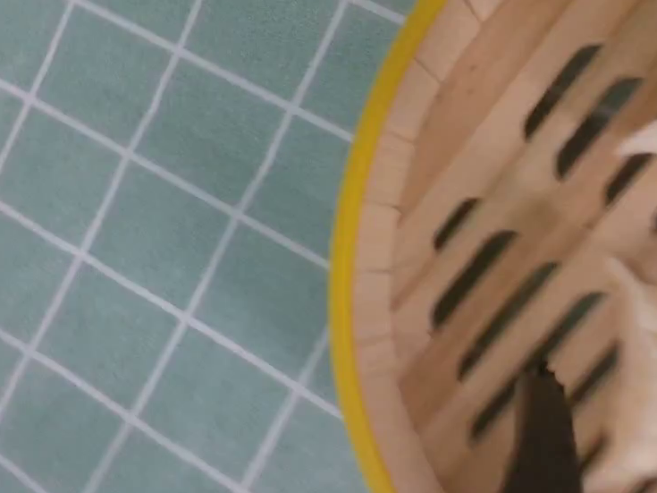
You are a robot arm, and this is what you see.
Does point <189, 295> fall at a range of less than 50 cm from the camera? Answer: Yes.
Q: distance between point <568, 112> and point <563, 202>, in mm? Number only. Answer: 24
